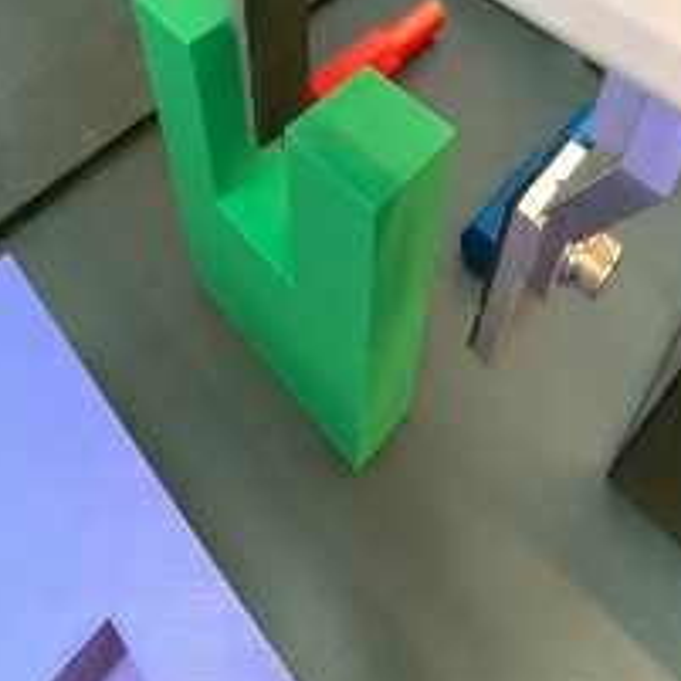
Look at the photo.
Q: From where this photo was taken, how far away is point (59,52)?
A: approximately 252 mm
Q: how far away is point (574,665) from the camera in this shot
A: approximately 169 mm
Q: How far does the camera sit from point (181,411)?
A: approximately 209 mm
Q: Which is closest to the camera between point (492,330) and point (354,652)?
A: point (492,330)
